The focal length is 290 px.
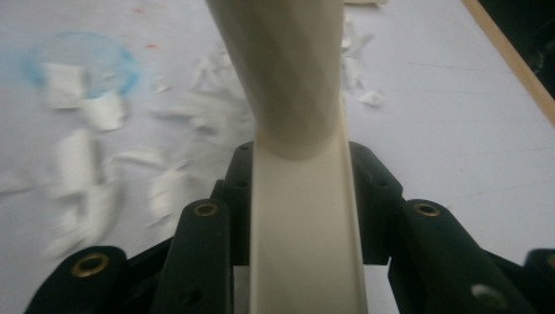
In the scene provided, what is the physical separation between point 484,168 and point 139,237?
0.771 ft

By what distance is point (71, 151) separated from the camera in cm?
12.0

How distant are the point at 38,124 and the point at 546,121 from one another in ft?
1.32

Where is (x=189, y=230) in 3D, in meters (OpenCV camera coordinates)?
(-0.020, 0.017, 0.064)

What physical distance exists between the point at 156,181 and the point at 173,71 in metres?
0.07

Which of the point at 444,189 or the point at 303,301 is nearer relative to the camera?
the point at 303,301

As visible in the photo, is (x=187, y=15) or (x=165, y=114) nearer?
(x=165, y=114)

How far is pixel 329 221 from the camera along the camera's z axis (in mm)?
74

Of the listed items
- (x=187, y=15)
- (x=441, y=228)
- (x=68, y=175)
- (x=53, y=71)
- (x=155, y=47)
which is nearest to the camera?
(x=441, y=228)

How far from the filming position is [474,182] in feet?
0.66

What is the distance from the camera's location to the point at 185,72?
0.16m

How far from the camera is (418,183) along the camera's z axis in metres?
0.18

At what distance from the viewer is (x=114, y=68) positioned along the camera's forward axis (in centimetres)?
14.8

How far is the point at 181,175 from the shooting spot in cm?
13.2

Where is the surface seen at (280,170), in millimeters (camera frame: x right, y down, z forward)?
(1, 4, 84)

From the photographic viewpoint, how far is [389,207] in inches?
2.97

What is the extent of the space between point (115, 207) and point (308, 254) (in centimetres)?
8.8
